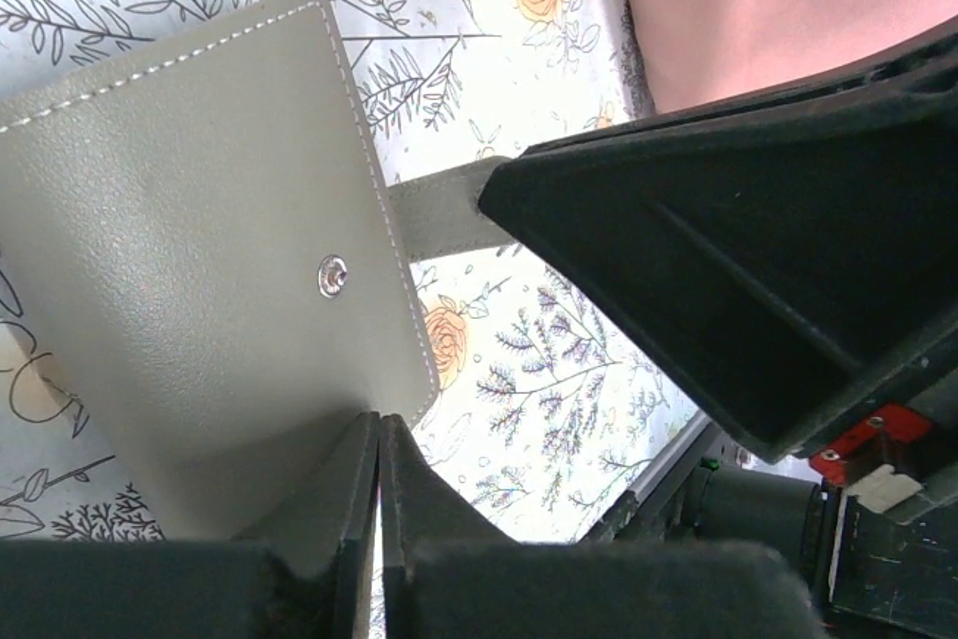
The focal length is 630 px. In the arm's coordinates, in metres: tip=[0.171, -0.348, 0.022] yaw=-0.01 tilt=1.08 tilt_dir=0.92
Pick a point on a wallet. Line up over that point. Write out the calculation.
Wallet: pixel (202, 234)
Spot straight below the gripper: (326, 416)
Error right in the image ≈ -0.049 m
Error up in the image ≈ 0.042 m
Image right, in the arm's axes = (cos(yaw), sin(yaw)) = (cos(-0.01), sin(-0.01)) = (1.000, -0.010)
Image up, in the arm's axes = (-sin(yaw), cos(yaw)) = (0.010, 1.000)
Move = error right × image right + error up × image up = -0.049 × (1.000, -0.010) + 0.042 × (0.010, 1.000) = (-0.049, 0.042) m
Goal = tip + move = (0.171, -0.348) + (-0.049, 0.042) = (0.122, -0.306) m
Distance to move = √((-0.049)² + 0.042²) = 0.065 m
Lined up to begin with (within 0.02 m)? 0.065 ≥ 0.02, so no
